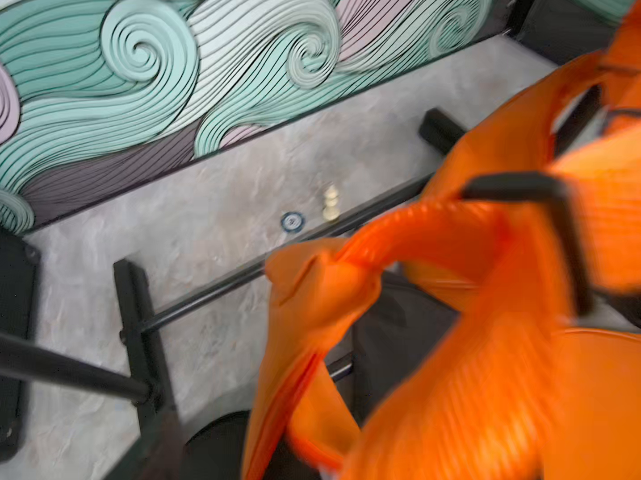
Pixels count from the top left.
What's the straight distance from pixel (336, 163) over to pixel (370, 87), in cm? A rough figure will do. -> About 25 centimeters apart.
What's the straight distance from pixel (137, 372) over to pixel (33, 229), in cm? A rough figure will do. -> About 42 centimeters apart.
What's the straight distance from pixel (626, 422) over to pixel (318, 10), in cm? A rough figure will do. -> About 64 centimeters apart.
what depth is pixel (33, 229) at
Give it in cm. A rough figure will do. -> Estimated at 51 centimeters.
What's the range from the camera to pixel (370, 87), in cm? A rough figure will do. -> Somewhere near 70 centimeters.
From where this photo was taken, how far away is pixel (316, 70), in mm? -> 608 millimeters.
